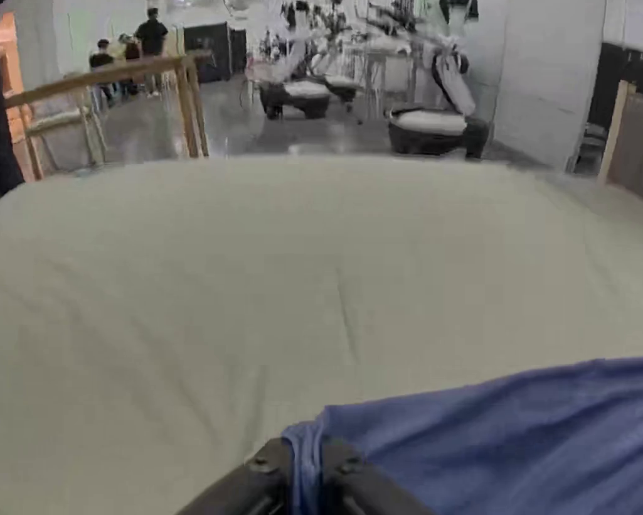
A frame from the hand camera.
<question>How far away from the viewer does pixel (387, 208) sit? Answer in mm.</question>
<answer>659</answer>
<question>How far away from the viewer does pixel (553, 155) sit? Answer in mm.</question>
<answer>2434</answer>
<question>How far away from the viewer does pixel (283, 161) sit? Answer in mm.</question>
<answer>883</answer>
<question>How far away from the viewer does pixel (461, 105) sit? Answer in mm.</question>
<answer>2294</answer>
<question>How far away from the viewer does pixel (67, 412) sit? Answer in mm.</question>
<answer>261</answer>
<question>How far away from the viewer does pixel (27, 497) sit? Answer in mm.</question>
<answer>182</answer>
